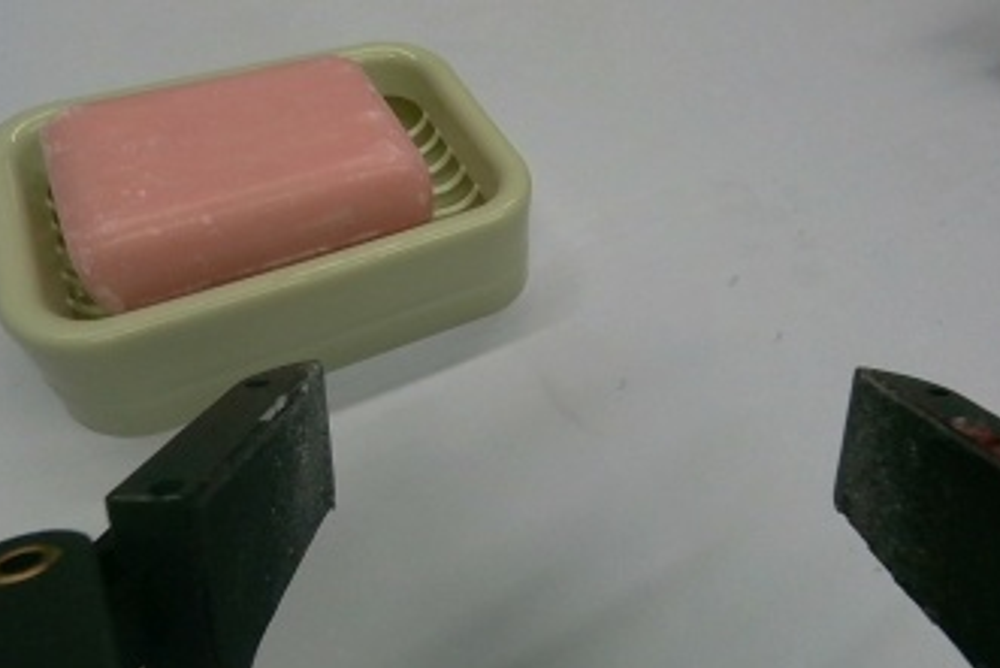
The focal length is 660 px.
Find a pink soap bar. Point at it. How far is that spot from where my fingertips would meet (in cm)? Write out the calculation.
Where the fingertips would meet: at (579, 400), depth ~ 11.2 cm
Pink soap bar: at (234, 173), depth ~ 14.0 cm
Ahead = object depth - fingertip depth = 14.0 - 11.2 = 2.8 cm
Right of the fingertips ~ -7.1 cm
Down from the fingertips ~ -4.7 cm
Distance = sqrt(ahead**2 + right**2 + down**2) = sqrt(2.8**2 + (-7.1)**2 + (-4.7)**2) = 9.0 cm
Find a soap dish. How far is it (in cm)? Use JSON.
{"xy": [140, 367], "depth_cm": 13.6}
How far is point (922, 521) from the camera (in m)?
0.077
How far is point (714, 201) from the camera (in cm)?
21.7
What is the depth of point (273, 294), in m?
0.139
